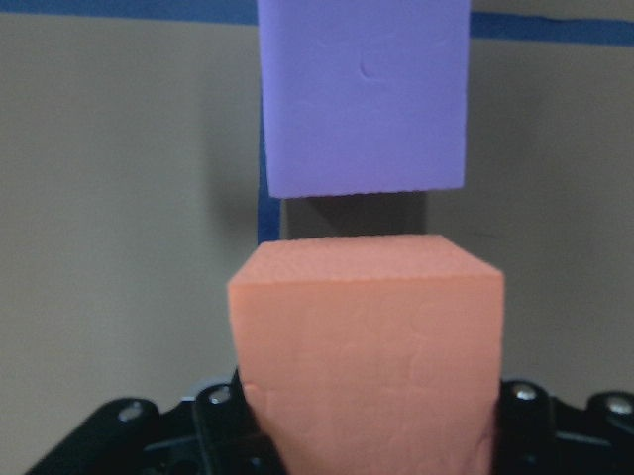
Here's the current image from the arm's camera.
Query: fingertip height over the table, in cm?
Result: around 5.5 centimetres
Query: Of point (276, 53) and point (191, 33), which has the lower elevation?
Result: point (191, 33)
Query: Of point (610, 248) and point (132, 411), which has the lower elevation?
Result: point (610, 248)
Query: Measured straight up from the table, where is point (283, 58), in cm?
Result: around 6.5 centimetres
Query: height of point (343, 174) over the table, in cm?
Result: around 6.4 centimetres
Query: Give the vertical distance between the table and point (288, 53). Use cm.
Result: around 6.5 centimetres
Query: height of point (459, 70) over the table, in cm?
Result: around 6.4 centimetres
